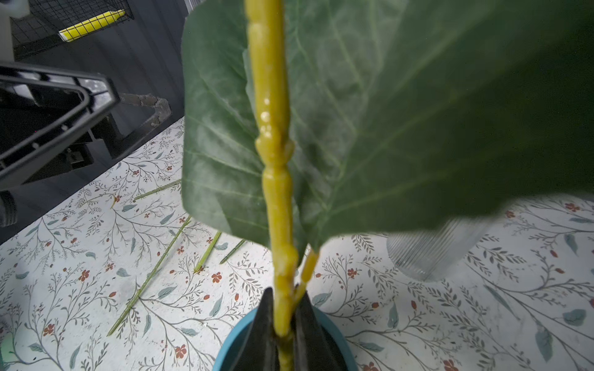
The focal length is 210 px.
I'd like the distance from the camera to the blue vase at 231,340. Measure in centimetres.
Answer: It's roughly 10.5 centimetres from the lens.
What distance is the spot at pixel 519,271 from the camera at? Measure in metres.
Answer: It's about 0.288 metres away.
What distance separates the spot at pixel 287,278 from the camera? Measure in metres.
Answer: The spot at pixel 287,278 sits about 0.068 metres away.
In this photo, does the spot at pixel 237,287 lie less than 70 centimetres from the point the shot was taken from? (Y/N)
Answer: Y
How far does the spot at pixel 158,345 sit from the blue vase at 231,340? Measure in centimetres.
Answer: Around 28.4 centimetres.
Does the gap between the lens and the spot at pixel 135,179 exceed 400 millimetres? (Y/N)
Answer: Y
